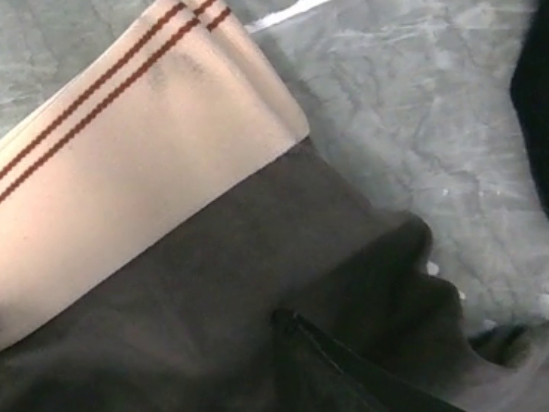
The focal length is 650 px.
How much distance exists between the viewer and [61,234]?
0.137 meters

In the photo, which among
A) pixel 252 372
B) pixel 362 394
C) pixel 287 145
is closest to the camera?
pixel 362 394

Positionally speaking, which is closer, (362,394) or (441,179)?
(362,394)

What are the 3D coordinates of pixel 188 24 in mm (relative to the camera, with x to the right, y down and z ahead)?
(-17, -35, 125)

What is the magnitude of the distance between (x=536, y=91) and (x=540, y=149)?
1.4cm

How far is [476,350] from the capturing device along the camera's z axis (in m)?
0.173

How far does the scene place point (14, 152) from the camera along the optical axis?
12.9 centimetres

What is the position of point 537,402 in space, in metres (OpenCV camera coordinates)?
(0.067, 0.051, 0.180)

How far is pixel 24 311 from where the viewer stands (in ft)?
0.470

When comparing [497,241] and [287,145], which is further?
[497,241]

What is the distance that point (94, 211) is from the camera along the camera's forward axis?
0.137m

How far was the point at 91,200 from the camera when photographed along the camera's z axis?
135mm

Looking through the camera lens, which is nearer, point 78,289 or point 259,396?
point 78,289

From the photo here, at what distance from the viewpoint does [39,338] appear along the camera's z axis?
0.148 meters

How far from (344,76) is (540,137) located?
45 millimetres

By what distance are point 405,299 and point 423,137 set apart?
3.7 centimetres

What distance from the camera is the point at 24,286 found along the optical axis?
0.459ft

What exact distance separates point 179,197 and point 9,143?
1.49 inches

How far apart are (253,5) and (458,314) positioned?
0.275 feet

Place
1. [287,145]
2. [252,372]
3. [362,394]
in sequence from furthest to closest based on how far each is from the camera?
[252,372] → [287,145] → [362,394]

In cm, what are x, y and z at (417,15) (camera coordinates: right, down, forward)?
(2.8, -3.8, 14.1)

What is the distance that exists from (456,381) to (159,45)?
4.10 inches

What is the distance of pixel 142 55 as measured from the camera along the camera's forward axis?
125mm
